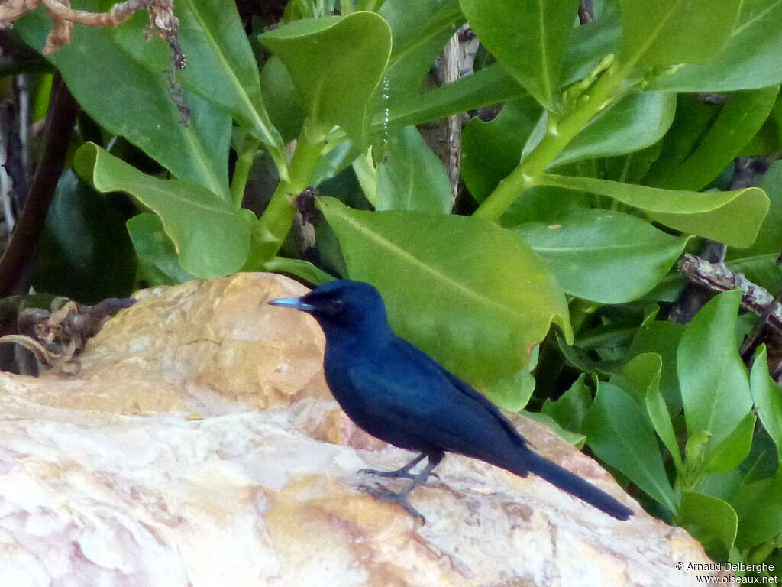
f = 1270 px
**How much length does the black bird have? I need it in centimeters.**
17.0 cm.

**In this image, is the green leaf at 452,287 narrower than 11 cm?**
Yes.

**What's the minimum gripper opening that fits around the black bird? I need it in centimeters.**
6.0 cm.

**How far does the green leaf at 452,287 extend at its longest? I need it in centimeters.**
12.0 cm.

